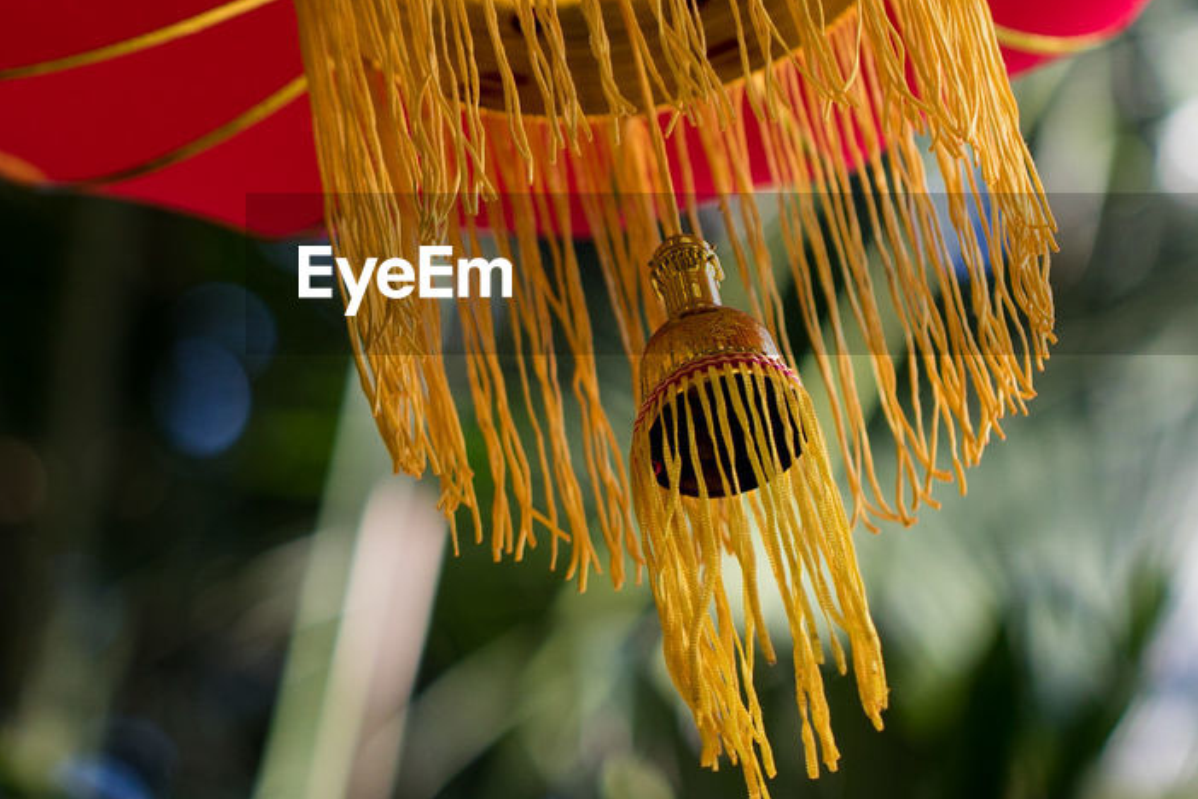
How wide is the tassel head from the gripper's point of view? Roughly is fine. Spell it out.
Three centimetres.
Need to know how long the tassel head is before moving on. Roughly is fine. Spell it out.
Five centimetres.
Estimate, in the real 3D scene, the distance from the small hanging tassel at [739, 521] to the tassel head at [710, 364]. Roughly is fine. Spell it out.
Three centimetres.
